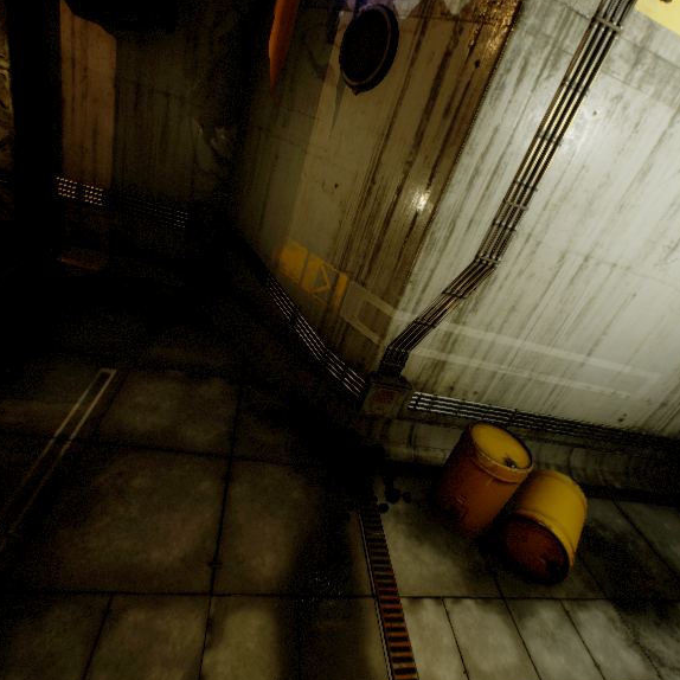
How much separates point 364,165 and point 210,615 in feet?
15.8

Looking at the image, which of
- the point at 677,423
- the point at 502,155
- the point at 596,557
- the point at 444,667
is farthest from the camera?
the point at 677,423

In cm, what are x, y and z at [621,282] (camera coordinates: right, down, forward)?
(359, -74, 477)

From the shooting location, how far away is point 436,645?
3470 millimetres

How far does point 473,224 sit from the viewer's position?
412 centimetres

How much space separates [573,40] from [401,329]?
3.21 metres

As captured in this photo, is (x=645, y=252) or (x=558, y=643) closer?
(x=558, y=643)

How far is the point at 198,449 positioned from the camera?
4494mm

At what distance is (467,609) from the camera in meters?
3.84

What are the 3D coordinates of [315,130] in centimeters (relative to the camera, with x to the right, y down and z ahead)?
(-33, -283, 508)

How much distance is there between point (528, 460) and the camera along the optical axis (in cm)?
429

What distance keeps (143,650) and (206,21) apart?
755cm

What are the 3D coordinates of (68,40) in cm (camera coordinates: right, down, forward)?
(-396, -436, 551)

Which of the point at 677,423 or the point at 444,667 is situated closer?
the point at 444,667

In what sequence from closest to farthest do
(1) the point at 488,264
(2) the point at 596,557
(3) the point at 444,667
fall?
(3) the point at 444,667 → (1) the point at 488,264 → (2) the point at 596,557

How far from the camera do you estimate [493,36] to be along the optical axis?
3380mm

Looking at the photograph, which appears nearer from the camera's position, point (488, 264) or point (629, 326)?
point (488, 264)

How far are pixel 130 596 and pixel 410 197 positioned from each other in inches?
179

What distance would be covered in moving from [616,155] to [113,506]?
20.3 feet

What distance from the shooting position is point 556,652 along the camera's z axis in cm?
374

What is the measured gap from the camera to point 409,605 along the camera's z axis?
3.70 m

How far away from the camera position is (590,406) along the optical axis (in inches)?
232

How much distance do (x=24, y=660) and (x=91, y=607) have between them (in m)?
0.43
